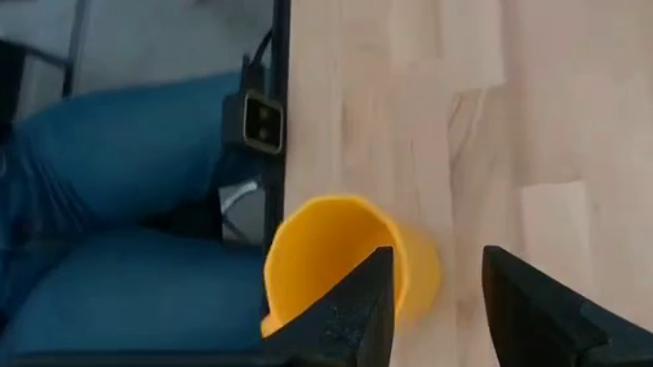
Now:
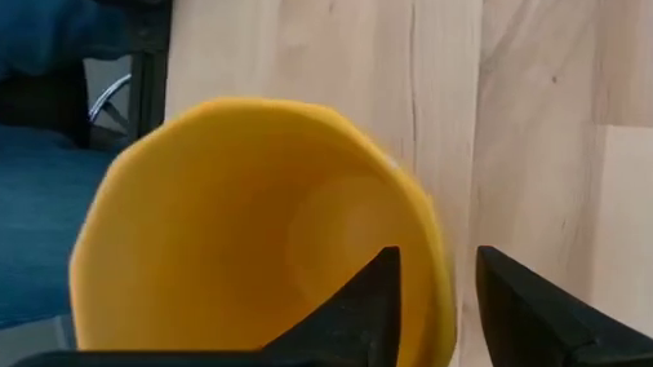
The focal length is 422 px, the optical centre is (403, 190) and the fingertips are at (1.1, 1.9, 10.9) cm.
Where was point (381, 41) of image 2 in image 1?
[396, 160]
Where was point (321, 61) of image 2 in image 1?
[365, 174]
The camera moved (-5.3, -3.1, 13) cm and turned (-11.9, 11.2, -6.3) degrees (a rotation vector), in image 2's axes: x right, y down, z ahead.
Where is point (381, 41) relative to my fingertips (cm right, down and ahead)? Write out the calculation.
In image 1: (396, 160)
Lens distortion: small
Without the rotation = (396, 160) rotated by (11.9, -11.2, 6.3) degrees = (319, 62)
Parallax in x = 319 - 381 = -62 px
Pixels from centre = 319 - 403 = -84 px
Depth = (focal length * move right - pixels from centre * move ahead) / parallax = (422 * (-5.3) - (-84) * 13) / (-62) = (-2236.6 - (-1092)) / (-62) = -1144.6 / (-62) = 18.5 cm
Right of the camera = (x - centre x) * depth / focal length = (381 - 403) * 18.5 / 422 = -1.0 cm
Down from the camera = (y - centre y) * depth / focal length = (41 - 190) * 18.5 / 422 = -6.5 cm
Offset = (right, down, depth) - fingertips = (-1.0, -6.5, 18.5) - (1.1, 1.9, 10.9) = (-2.1, -8.4, 7.6) cm
If I closed now, would that point be between the fingertips? no
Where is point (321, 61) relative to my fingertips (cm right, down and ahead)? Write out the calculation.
In image 1: (365, 174)
Lens distortion: small
Without the rotation = (365, 174) rotated by (11.9, -11.2, 6.3) degrees = (284, 73)
Parallax in x = 284 - 321 = -37 px
Pixels from centre = 284 - 403 = -119 px
Depth = (focal length * move right - pixels from centre * move ahead) / parallax = (422 * (-5.3) - (-119) * 13) / (-37) = (-2236.6 - (-1547)) / (-37) = -689.6 / (-37) = 18.6 cm
Right of the camera = (x - centre x) * depth / focal length = (321 - 403) * 18.6 / 422 = -3.6 cm
Down from the camera = (y - centre y) * depth / focal length = (61 - 190) * 18.6 / 422 = -5.7 cm
Offset = (right, down, depth) - fingertips = (-3.6, -5.7, 18.6) - (1.1, 1.9, 10.9) = (-4.7, -7.6, 7.7) cm
If I closed now, would that point be between the fingertips? no
